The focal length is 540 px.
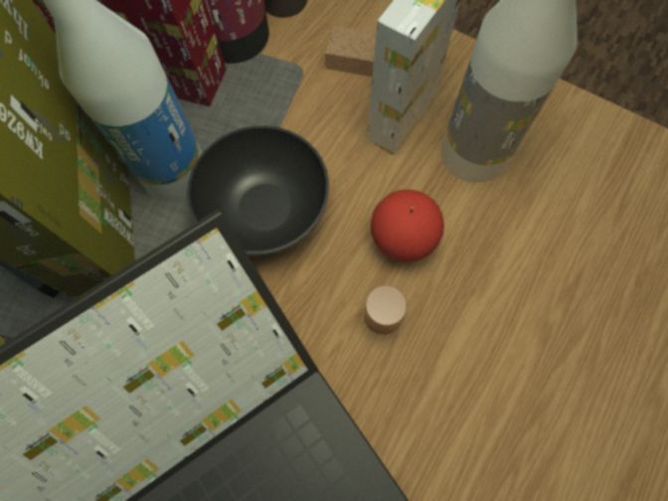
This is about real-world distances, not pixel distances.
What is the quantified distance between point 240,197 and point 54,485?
318mm

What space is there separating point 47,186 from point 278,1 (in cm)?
38.9

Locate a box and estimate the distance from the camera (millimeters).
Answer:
(408,67), 466 millimeters

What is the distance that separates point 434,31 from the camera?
472 mm

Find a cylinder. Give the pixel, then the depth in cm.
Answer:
(385, 309), 50.1 cm

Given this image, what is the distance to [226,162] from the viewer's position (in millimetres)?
579

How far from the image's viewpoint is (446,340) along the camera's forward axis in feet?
1.76

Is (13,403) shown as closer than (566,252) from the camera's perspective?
Yes

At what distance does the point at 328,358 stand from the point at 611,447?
27.5 centimetres

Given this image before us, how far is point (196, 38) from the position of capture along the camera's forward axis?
1.808 ft

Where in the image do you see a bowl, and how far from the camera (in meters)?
(261, 187), 0.592 meters

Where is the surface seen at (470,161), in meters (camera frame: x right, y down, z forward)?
(0.141, -0.092, 0.557)

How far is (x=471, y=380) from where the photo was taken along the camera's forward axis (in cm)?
52.3

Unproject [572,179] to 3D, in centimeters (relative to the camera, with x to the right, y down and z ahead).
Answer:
(26.2, -7.8, 59.5)

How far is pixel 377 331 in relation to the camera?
0.53 metres

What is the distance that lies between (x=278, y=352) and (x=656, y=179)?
45.1 centimetres

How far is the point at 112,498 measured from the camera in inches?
18.27

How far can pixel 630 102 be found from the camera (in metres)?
1.33

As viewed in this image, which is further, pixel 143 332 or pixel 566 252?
pixel 566 252
